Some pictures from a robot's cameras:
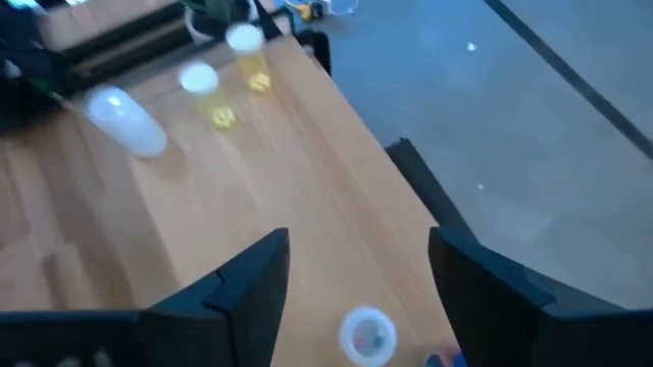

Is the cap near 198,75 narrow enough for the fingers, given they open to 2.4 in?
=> Yep.
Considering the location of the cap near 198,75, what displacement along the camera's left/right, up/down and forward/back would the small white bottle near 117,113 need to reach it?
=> 2.3 in right, 1.1 in up, 0.2 in forward.
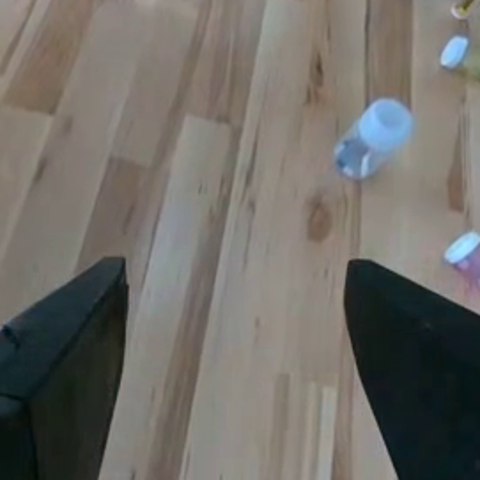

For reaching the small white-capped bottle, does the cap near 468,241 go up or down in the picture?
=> Up.
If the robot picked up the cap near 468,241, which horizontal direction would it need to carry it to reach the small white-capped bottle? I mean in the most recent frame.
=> Left.
